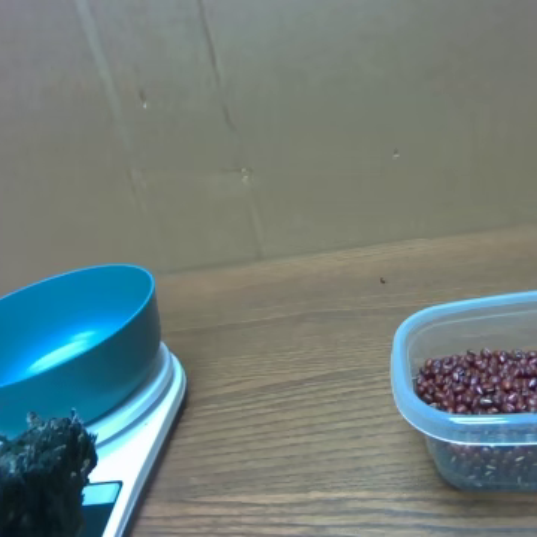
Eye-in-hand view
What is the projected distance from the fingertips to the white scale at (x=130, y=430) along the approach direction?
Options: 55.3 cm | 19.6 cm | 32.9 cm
19.6 cm
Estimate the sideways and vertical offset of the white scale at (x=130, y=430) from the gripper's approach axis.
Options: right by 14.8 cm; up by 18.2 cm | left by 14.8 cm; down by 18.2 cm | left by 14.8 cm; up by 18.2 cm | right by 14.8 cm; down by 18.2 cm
left by 14.8 cm; down by 18.2 cm
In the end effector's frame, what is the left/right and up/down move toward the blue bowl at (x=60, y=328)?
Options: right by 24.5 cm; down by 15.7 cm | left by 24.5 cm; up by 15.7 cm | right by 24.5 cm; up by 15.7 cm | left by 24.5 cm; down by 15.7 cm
left by 24.5 cm; down by 15.7 cm
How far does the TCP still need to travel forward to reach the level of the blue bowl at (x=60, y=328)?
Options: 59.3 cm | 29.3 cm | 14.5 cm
29.3 cm
